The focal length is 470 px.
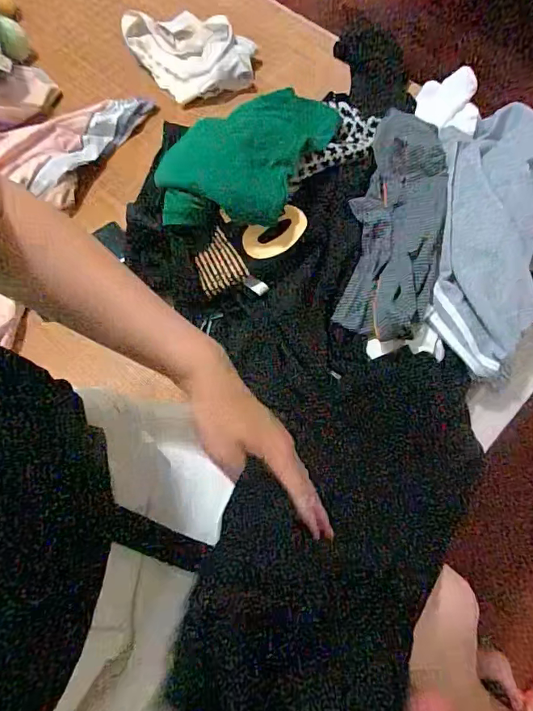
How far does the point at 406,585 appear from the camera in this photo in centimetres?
41.2

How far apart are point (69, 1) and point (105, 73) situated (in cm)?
29.8

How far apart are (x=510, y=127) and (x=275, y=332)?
465 millimetres

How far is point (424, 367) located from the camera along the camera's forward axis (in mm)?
542

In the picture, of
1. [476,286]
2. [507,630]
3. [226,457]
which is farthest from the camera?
[507,630]

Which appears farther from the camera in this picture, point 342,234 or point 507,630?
point 507,630

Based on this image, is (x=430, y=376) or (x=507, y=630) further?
(x=507, y=630)

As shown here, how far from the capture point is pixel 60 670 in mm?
355

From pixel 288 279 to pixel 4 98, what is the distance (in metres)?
0.561

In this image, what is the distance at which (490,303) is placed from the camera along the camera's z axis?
1.761 feet

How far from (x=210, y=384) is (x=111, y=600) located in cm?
18.9

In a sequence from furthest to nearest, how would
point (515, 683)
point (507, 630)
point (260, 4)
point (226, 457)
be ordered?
point (260, 4) → point (507, 630) → point (515, 683) → point (226, 457)

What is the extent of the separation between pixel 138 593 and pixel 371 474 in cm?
26.1

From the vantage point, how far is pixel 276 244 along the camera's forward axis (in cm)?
59.3

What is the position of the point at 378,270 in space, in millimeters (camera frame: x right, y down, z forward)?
(144, -108, 584)

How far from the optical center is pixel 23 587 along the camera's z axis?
359 millimetres

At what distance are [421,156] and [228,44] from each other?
416 millimetres

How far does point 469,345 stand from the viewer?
1.758 ft

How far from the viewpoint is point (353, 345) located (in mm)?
563

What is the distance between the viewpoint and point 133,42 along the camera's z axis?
816mm

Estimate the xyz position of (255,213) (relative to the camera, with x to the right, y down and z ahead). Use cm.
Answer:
(-1.1, -18.1, 59.9)

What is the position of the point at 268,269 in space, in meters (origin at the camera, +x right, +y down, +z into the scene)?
(0.005, -0.113, 0.613)

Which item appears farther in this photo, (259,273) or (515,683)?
(515,683)
